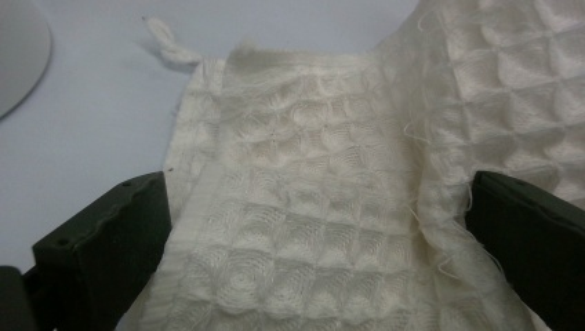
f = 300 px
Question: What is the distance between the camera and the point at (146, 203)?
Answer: 7.6 centimetres

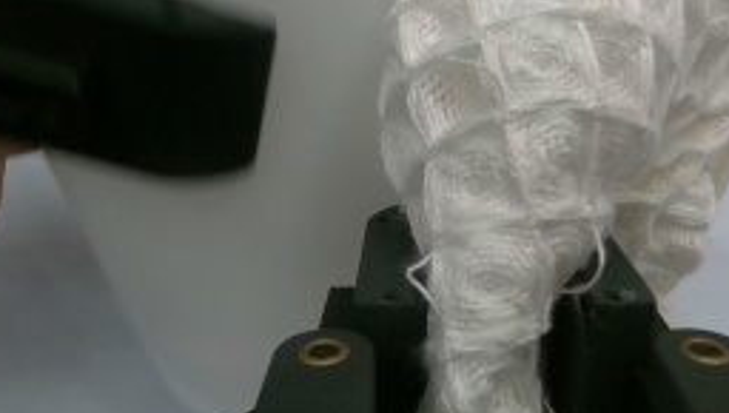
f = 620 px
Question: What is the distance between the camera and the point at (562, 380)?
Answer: 8.0 centimetres

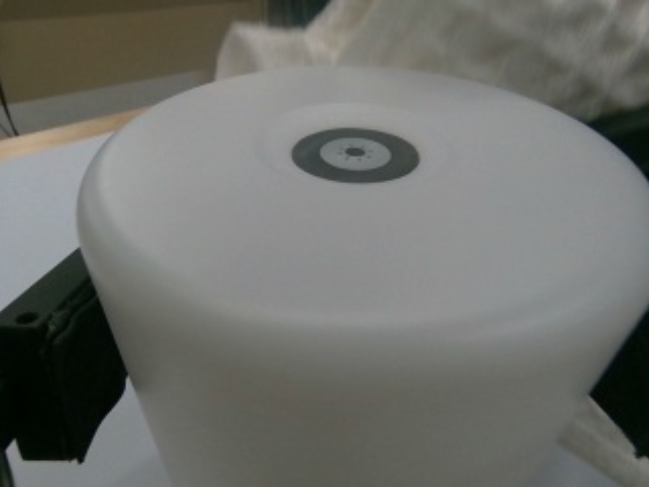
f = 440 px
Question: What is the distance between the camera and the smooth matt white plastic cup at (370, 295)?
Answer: 4.9 centimetres

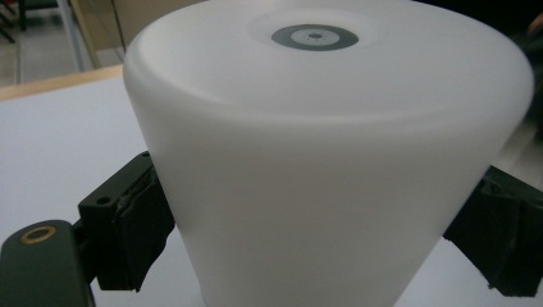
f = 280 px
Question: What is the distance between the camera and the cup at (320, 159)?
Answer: 4.7 centimetres

